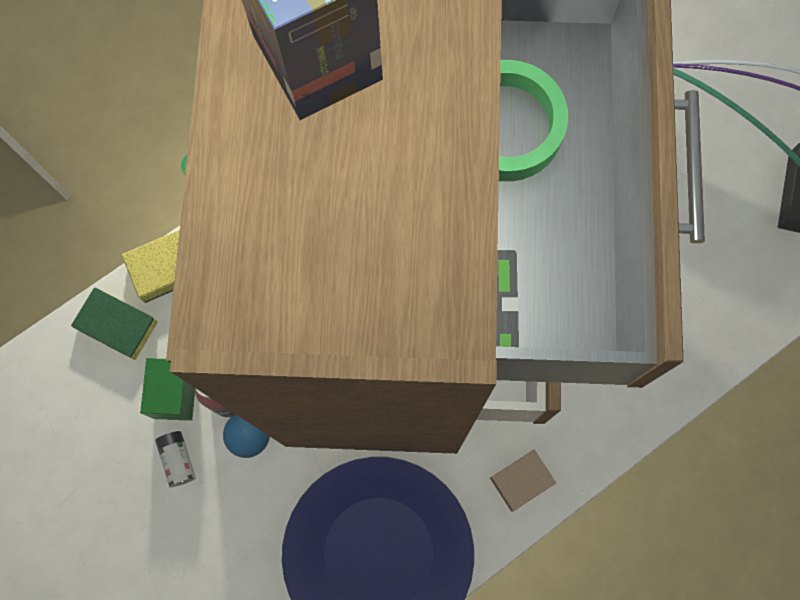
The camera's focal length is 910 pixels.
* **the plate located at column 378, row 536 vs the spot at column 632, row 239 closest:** The spot at column 632, row 239
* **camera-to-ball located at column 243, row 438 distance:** 108.2 cm
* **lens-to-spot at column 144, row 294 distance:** 115.5 cm
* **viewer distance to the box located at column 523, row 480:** 109.3 cm
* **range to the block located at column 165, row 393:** 109.1 cm
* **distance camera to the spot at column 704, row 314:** 116.8 cm
